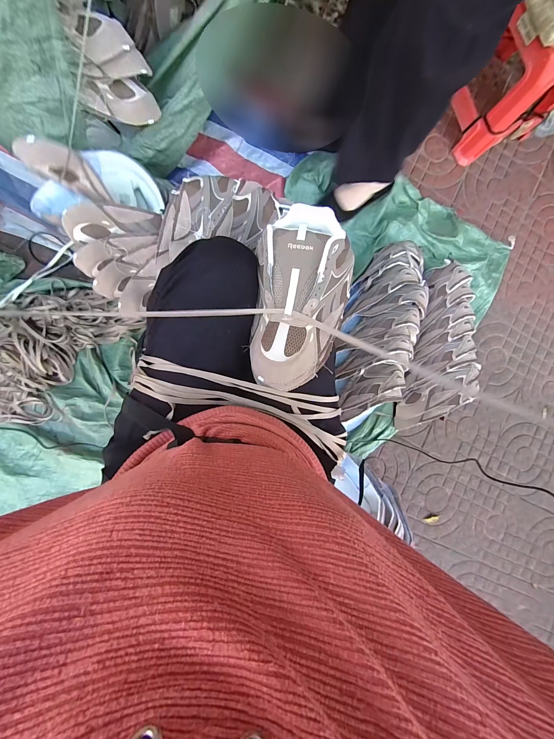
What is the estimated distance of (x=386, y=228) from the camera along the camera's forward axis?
83.0 cm

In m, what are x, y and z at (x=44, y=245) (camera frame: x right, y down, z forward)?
(-0.579, -0.310, 0.727)

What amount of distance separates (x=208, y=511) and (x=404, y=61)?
0.637 m

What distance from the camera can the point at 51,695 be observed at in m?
0.122

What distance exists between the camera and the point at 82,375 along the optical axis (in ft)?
2.448

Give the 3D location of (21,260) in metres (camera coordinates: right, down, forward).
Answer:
(-0.621, -0.264, 0.708)

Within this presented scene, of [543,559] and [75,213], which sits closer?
[75,213]

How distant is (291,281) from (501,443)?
99.8 cm

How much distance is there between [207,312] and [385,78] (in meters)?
0.474

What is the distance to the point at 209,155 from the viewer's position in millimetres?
770

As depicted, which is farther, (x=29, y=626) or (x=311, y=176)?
(x=311, y=176)

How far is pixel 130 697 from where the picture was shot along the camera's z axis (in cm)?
12.0

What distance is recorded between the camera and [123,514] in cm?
18.5

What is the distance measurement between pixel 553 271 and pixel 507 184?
0.319 metres

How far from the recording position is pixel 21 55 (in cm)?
46.1

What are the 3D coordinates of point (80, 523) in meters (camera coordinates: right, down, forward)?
(-0.124, 0.097, 0.184)

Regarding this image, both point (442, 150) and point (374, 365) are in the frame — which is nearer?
point (374, 365)

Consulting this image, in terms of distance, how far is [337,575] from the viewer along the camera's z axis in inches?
7.26

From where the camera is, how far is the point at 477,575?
94.8cm

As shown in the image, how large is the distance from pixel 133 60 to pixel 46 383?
0.685 metres

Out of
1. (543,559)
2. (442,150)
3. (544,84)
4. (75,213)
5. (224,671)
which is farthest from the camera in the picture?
(543,559)

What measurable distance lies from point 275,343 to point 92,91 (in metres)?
0.573

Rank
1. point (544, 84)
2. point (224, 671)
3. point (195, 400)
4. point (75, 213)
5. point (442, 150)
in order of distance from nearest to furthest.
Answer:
point (224, 671) → point (195, 400) → point (75, 213) → point (544, 84) → point (442, 150)
